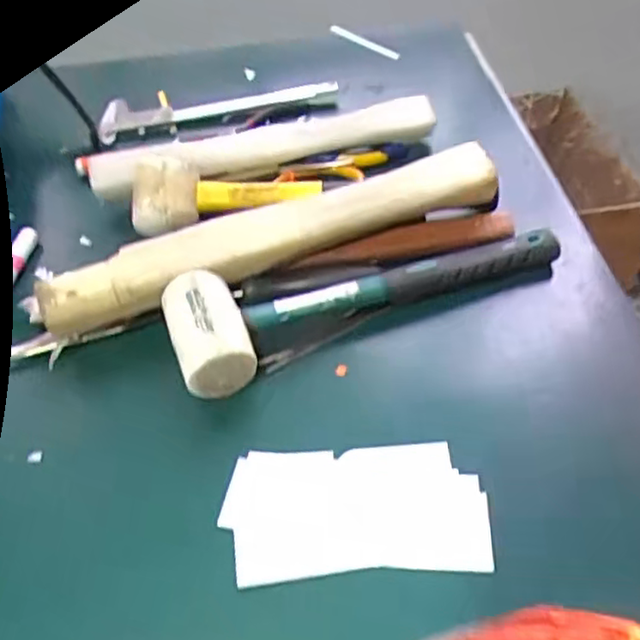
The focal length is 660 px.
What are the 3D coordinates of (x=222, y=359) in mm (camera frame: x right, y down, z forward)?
(-59, 24, 400)

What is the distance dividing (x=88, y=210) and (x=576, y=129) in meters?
0.973

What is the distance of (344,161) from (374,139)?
0.118 feet

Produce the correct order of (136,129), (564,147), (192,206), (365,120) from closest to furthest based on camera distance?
(192,206), (365,120), (136,129), (564,147)

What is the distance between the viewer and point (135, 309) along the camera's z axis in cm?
45.6

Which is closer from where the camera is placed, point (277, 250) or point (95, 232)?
point (277, 250)

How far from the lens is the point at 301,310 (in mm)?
448

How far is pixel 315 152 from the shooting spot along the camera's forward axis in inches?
22.91

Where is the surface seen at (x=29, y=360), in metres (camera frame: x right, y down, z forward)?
(-0.201, 0.028, 0.459)

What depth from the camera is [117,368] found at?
17.97 inches

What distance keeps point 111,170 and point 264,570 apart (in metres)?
0.408

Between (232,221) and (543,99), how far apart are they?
948 millimetres

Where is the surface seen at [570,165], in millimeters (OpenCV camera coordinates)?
(465, -287, 1228)

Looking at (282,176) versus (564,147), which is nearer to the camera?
(282,176)

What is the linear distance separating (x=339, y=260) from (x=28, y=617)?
291mm

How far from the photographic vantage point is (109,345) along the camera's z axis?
0.468 metres

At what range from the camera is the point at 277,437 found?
1.335 ft

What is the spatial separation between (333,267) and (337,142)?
0.149 m

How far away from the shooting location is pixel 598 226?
3.298ft

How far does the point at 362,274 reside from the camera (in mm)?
480

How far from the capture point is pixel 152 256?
453 mm

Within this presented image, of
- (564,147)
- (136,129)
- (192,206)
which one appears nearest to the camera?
(192,206)

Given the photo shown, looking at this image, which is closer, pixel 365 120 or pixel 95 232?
pixel 365 120
